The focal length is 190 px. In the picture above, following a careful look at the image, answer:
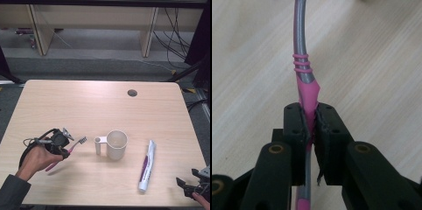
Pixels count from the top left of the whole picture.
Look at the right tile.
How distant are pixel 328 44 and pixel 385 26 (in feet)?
0.160

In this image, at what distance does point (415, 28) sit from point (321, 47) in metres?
0.078

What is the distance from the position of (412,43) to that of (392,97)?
4.8 centimetres

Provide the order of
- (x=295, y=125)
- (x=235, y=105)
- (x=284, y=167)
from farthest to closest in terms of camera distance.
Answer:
1. (x=235, y=105)
2. (x=295, y=125)
3. (x=284, y=167)

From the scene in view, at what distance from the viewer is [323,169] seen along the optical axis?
0.081m

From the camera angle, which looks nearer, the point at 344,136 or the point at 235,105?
the point at 344,136

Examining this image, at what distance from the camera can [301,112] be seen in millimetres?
97

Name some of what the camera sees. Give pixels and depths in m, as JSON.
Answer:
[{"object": "pink-and-grey toothbrush", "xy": [302, 66], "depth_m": 0.094}]

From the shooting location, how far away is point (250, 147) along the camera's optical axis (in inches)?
5.92

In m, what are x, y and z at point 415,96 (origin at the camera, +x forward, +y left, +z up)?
(0.162, -0.077, 0.007)

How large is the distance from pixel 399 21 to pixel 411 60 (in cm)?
3.4

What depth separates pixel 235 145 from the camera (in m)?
0.150

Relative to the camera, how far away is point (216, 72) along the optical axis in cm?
15.2

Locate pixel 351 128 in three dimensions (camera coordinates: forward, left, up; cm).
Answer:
(15.7, -2.7, -1.9)

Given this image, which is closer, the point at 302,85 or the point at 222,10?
the point at 302,85

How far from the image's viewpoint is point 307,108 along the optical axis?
0.099 m

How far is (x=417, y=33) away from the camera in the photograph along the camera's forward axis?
0.165 m

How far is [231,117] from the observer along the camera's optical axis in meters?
0.151
